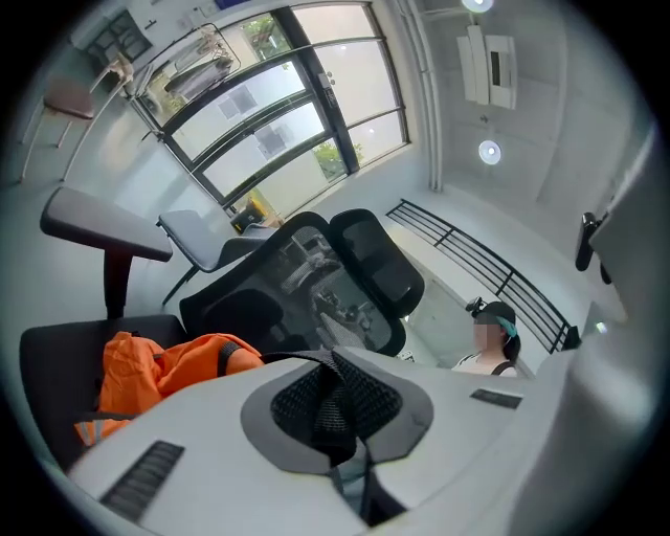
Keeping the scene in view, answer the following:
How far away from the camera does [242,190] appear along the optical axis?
220.1cm

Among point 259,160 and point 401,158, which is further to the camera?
point 401,158

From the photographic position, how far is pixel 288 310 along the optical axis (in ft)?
1.24

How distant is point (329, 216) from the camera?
2990 millimetres

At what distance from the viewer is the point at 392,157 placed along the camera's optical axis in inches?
108.13

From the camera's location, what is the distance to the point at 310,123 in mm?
2008

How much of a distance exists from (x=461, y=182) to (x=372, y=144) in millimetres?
2528

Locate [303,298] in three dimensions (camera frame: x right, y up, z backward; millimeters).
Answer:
(-73, -75, -392)

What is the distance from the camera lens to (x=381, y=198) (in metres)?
3.30

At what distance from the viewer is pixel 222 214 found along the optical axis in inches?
82.49

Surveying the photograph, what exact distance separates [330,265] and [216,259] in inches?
26.73

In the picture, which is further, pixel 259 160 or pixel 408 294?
pixel 259 160

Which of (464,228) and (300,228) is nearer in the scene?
(300,228)

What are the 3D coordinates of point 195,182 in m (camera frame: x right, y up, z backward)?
(-2.010, 1.279, -1.726)

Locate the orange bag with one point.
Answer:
(157, 366)

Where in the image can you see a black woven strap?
[333, 403]

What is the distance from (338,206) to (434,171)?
2.67 meters

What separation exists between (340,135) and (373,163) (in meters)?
0.88

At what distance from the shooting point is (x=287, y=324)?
37.0 cm
